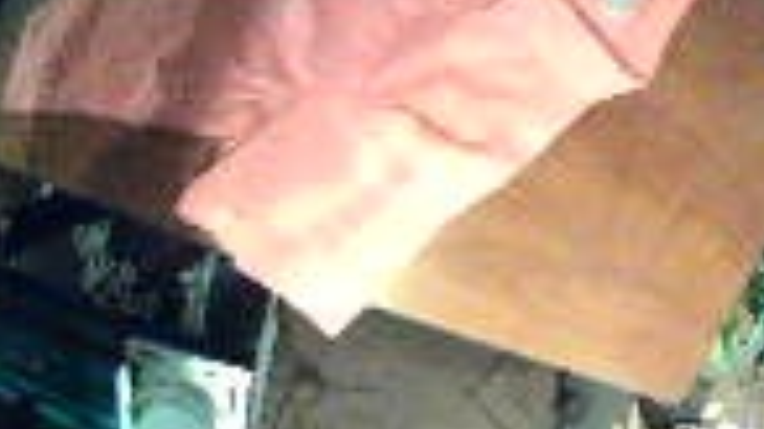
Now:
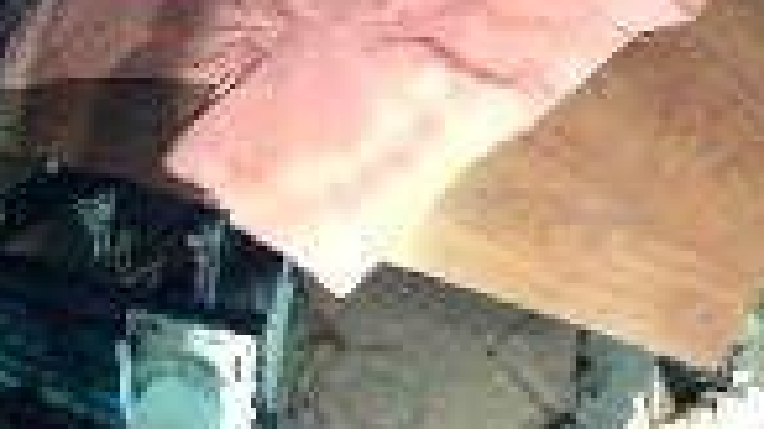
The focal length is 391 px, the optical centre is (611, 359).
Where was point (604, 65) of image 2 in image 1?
[566, 131]
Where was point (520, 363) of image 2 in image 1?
[496, 405]
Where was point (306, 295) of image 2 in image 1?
[291, 335]
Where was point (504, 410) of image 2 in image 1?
out of view
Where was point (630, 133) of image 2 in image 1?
[592, 186]
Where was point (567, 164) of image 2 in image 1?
[536, 217]
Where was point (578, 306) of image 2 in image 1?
[548, 346]
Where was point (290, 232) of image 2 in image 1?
[287, 277]
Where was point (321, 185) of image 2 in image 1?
[316, 236]
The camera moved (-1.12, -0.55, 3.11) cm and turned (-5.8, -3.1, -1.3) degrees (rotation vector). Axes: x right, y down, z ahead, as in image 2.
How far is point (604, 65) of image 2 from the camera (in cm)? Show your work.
In image 1: (566, 131)
Lens distortion: too large to triangulate
Depth ≈ 24.2 cm
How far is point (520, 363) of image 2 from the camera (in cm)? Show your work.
In image 1: (496, 405)
Lens distortion: small
Corrected for the turn = (496, 405) rotated by (5.8, 3.1, 1.3) degrees = (519, 363)
Parallax in x = 519 - 520 = -1 px, too small to triangulate
Depth ≈ 122.7 cm
